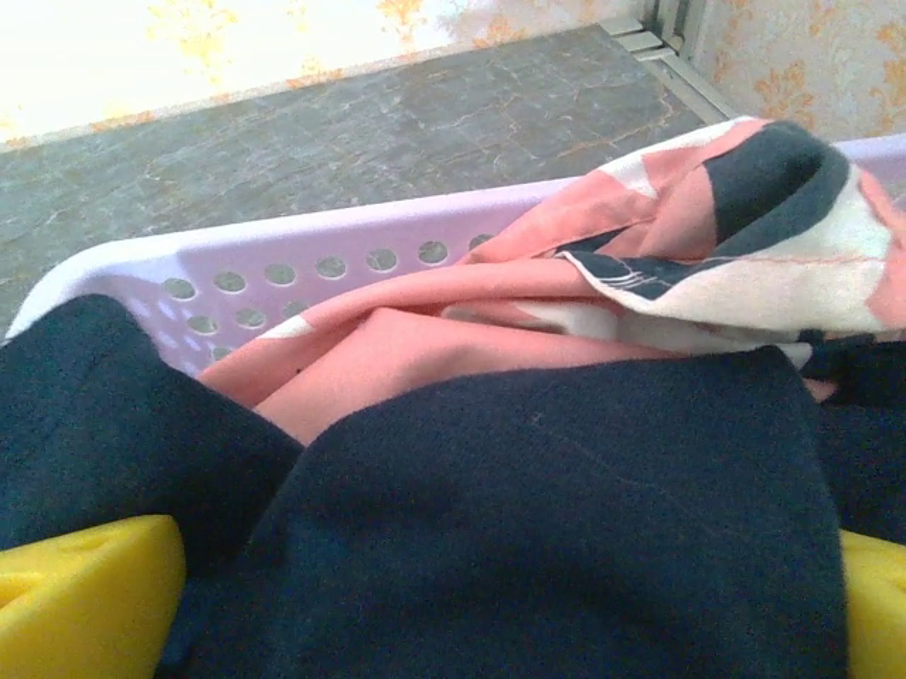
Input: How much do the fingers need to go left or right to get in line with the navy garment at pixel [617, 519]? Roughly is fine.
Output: 20 mm to the right.
